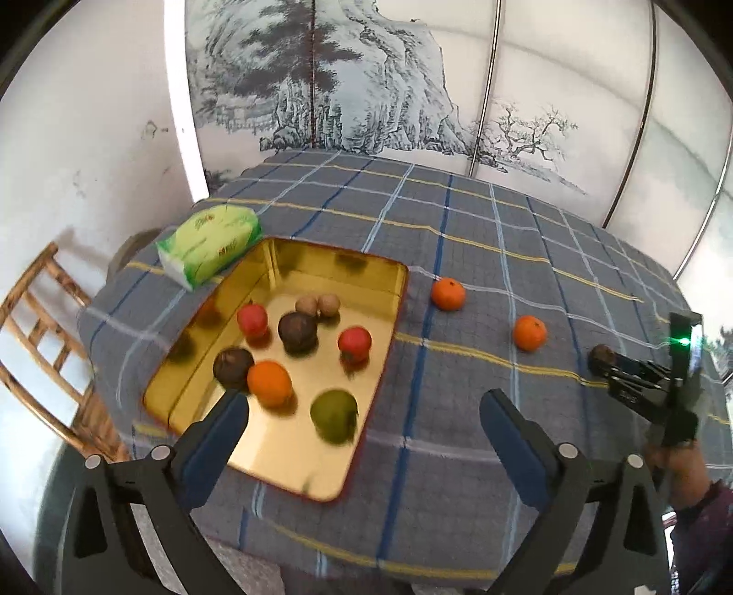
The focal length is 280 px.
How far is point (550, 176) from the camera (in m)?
0.636
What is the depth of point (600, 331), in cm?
30.5
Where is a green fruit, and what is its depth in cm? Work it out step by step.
Location: (334, 410)
Edges: (310, 416), (357, 416)
Size in the image = 357 - 310 = 47 px
Physical size ≈ 3.5 cm
Depth = focal length × physical size / size in the image = 280 × 3.5 / 47 = 20.9 cm
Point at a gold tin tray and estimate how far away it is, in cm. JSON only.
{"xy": [281, 449], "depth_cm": 20.5}
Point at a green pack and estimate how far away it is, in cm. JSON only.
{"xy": [217, 234], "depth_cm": 31.7}
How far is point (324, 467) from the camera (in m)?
0.198
